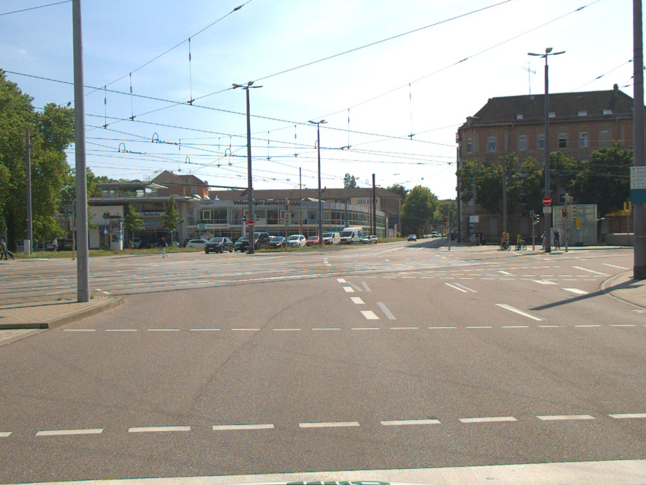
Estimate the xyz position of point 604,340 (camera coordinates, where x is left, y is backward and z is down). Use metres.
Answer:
(-4.36, -10.25, 1.45)

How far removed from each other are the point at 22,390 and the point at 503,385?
16.3 feet

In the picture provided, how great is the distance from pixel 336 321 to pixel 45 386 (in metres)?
6.46

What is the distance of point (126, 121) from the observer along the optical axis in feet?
75.1

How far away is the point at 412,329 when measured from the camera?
37.1 ft

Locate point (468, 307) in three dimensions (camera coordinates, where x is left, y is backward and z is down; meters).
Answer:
(-3.30, -14.94, 1.40)

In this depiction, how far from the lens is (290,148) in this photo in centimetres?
3029

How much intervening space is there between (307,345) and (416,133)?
21.2 metres

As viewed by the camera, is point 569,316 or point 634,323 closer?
point 634,323

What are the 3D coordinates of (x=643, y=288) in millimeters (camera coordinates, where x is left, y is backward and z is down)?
(-9308, -19249, 1275)

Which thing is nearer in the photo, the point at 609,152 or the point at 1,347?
the point at 1,347

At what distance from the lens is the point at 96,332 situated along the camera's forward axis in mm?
10578

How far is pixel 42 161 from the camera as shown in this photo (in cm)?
6730

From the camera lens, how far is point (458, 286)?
2033 cm

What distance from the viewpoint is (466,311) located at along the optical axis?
14078 mm

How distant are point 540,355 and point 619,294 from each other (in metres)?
10.7

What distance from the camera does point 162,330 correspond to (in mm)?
11010

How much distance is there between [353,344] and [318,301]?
6.43 metres

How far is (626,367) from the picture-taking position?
8.10 metres

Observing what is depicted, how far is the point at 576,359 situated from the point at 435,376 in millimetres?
2415

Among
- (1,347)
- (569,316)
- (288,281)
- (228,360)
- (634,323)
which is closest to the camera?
(228,360)

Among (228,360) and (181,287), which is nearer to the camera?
(228,360)

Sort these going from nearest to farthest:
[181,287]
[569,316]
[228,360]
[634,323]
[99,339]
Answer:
[228,360], [99,339], [634,323], [569,316], [181,287]
